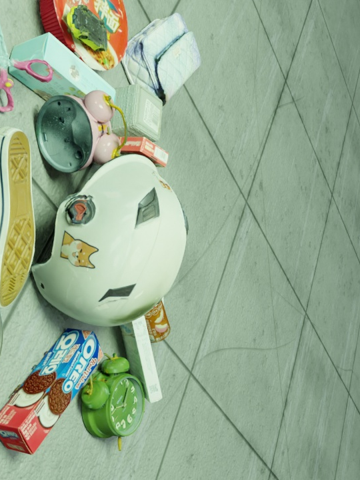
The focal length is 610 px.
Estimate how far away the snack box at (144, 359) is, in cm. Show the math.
Edge pixels: (132, 321), (151, 403)
Actual size ≈ 14.9 cm
Apparent size = √((151 - 132)² + (403 - 321)²) = 84 px
Distance from the camera = focal length × actual size / apparent size = 610 × 14.9 / 84 = 108.2 cm
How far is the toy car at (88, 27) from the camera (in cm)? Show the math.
Edge pixels: (67, 13), (107, 48)
Actual size ≈ 8.3 cm
Apparent size = √((107 - 67)² + (48 - 13)²) = 53 px
Distance from the camera = focal length × actual size / apparent size = 610 × 8.3 / 53 = 95.5 cm
